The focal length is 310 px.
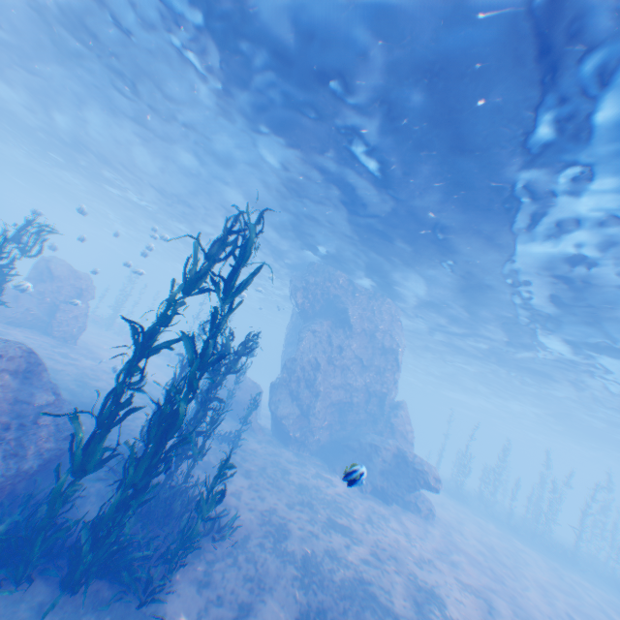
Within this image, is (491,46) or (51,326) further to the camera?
(51,326)

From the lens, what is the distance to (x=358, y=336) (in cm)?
2275

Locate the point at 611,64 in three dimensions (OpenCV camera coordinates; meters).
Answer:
(6.13, -4.99, 6.30)

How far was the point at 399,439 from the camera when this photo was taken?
2219 centimetres

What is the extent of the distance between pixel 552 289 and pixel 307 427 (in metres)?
15.4

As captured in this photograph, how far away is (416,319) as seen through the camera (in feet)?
86.6

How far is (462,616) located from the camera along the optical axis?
9445 millimetres

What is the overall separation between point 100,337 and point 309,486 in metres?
22.8

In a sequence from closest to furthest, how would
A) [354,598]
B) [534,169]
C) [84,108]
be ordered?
[354,598] < [534,169] < [84,108]

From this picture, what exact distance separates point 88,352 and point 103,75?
15473mm

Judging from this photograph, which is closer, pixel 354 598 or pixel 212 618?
pixel 212 618

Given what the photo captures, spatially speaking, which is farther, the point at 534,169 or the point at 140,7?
the point at 140,7

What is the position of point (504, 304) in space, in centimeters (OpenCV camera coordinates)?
(1091, -30, 1741)

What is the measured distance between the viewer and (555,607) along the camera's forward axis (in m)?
13.8

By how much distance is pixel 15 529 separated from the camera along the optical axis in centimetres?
652

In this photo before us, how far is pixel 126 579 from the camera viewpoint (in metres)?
6.58

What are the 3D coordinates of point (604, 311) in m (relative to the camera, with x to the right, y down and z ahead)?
(13.28, 0.07, 14.00)

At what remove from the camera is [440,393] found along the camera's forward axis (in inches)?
2484

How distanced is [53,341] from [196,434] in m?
15.4

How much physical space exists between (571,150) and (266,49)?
902cm

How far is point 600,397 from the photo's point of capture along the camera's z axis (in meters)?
24.5

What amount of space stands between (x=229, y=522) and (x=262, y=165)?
1458cm

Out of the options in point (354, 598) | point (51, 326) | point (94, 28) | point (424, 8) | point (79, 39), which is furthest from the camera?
point (51, 326)
